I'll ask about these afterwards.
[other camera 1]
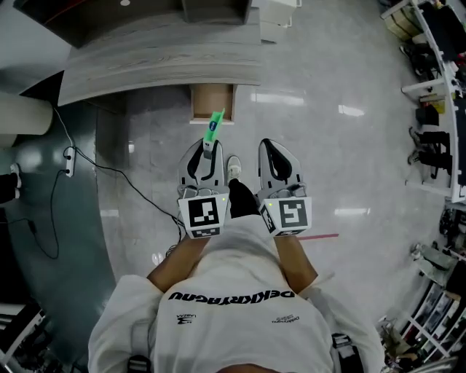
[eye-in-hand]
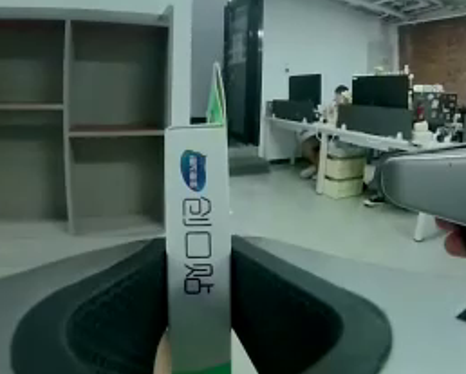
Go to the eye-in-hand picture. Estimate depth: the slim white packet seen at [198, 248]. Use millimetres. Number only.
104
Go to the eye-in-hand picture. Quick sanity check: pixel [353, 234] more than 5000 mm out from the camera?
No
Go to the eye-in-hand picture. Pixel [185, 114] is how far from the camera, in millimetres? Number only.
787
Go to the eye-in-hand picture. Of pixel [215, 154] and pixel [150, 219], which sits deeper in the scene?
pixel [150, 219]
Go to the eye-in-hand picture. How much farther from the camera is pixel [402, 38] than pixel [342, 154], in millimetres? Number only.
1507
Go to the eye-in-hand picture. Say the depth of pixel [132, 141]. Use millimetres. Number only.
744
